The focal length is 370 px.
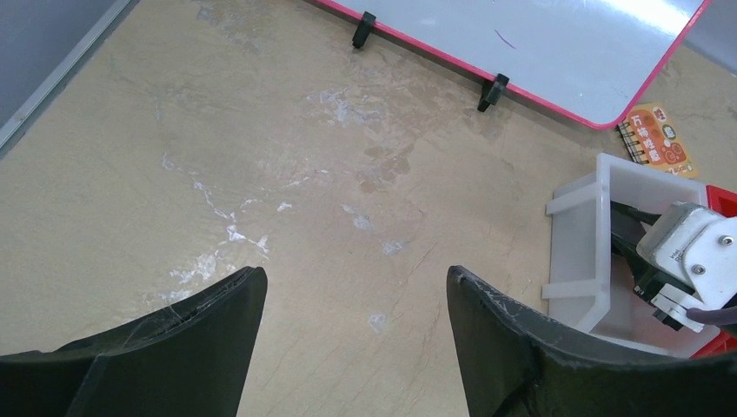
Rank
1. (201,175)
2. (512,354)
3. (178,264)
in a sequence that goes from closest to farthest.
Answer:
(512,354) < (178,264) < (201,175)

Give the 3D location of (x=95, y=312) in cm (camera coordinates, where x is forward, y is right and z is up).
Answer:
(28.8, -21.8, -7.8)

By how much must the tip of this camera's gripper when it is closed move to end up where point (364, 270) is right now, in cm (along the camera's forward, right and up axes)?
(19.5, -0.1, -2.9)

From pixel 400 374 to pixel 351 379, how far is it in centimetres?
4.3

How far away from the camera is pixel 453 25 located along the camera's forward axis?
14.75 inches

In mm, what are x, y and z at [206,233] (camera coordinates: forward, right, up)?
(321, -145, -18)

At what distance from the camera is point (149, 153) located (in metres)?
0.33

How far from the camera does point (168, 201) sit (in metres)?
0.32

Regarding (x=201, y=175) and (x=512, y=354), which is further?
(x=201, y=175)

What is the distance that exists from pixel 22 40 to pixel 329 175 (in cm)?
27.9

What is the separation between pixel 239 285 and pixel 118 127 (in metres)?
0.29

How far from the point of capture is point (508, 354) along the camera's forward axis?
84mm

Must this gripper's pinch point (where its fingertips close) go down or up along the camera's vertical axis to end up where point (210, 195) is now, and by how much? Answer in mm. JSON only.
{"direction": "up", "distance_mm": 40}

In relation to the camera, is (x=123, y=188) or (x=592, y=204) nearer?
(x=123, y=188)

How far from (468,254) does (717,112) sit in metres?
0.44

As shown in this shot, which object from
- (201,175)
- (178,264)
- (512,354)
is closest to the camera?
(512,354)

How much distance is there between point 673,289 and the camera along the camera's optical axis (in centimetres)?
26.0

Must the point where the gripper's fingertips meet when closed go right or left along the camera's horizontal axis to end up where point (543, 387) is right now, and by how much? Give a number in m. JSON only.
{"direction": "right", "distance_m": 0.039}

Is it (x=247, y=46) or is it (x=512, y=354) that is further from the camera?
(x=247, y=46)

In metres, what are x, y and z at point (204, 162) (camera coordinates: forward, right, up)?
(0.336, -0.153, 0.045)

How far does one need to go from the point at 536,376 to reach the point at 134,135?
0.37 metres

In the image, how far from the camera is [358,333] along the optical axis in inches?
12.91

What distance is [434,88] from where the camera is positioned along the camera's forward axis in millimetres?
411

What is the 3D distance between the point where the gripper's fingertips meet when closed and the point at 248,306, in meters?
0.04

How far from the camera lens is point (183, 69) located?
354 millimetres

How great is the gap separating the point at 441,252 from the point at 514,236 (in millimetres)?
83

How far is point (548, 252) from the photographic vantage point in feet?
1.28
